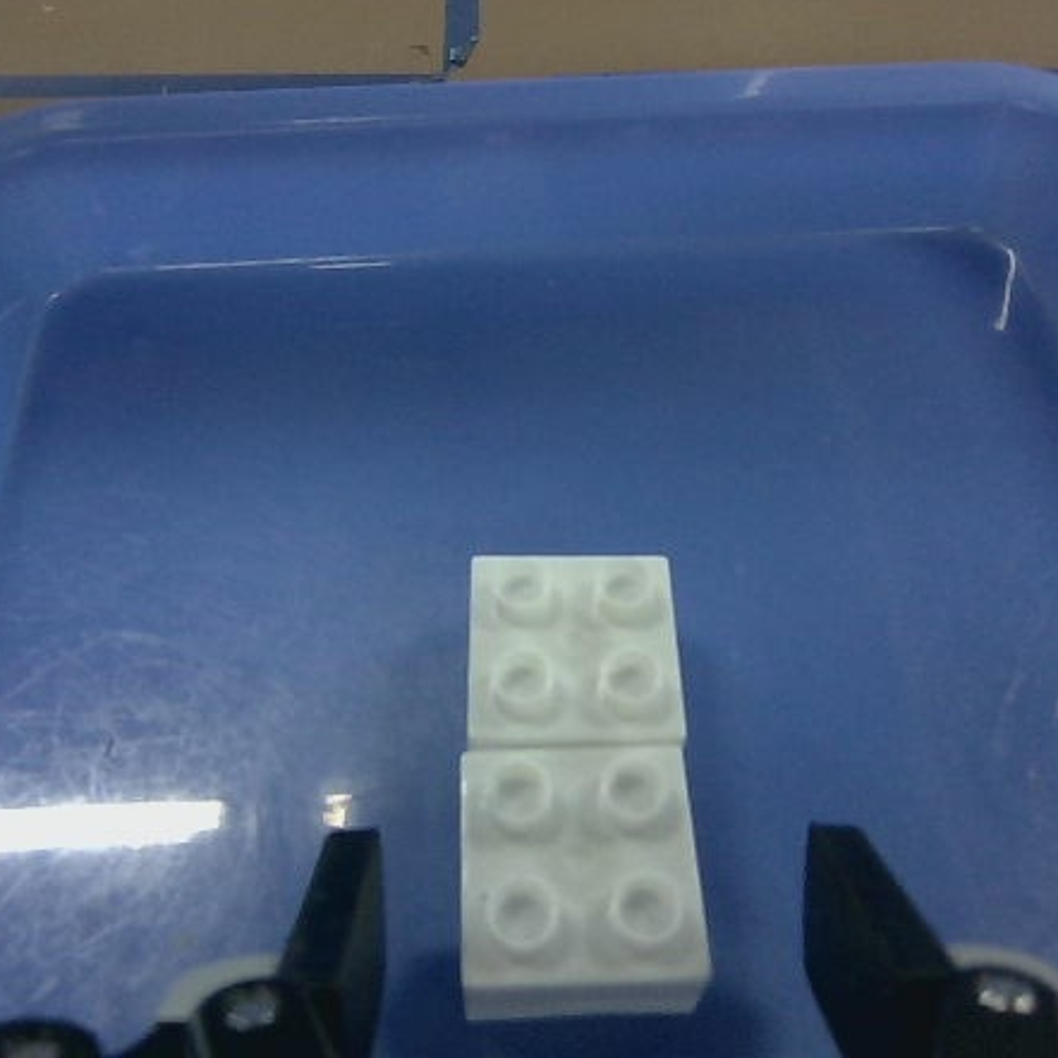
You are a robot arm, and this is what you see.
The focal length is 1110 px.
How far off is the block at (582,889) from whoever took this picture?
The depth is 5.9 inches.
How wide is the block at (582,889) from the gripper's point of view?
Around 1.2 inches across.
Estimate, in the real 3D scene, the distance from the blue tray at (187,381) to the block at (582,889).
My estimate is 5.3 inches.
Say the depth of the blue tray.
Around 9.1 inches.
